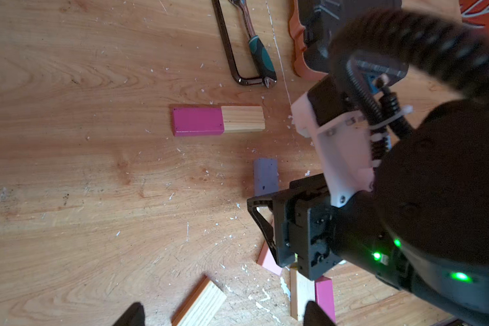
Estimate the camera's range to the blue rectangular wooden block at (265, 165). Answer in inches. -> Around 11.6 in.
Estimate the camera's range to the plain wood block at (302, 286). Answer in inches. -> Around 11.4 in.
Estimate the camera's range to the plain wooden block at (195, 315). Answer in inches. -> Around 9.5 in.
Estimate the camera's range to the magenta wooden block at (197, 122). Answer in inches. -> Around 10.3 in.
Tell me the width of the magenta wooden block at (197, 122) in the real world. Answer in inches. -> I'd say 1.2 in.
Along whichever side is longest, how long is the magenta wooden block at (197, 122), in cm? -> Maybe 5.9 cm.
